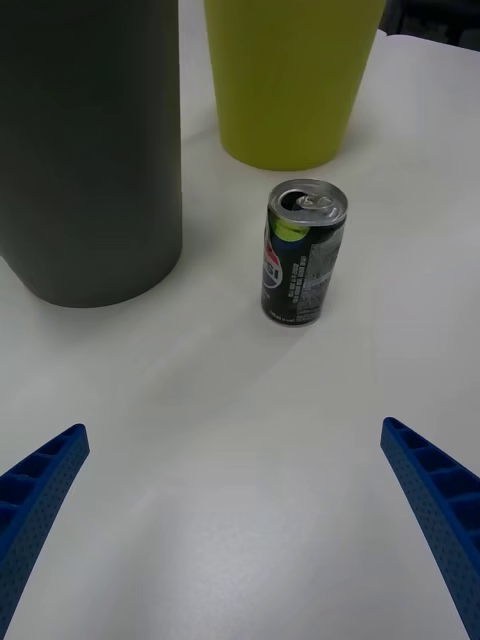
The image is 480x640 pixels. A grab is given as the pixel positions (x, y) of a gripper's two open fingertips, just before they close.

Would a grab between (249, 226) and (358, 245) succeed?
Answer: Yes

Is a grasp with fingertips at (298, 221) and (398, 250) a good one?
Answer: No

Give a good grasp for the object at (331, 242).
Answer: [[251, 230], [355, 244]]

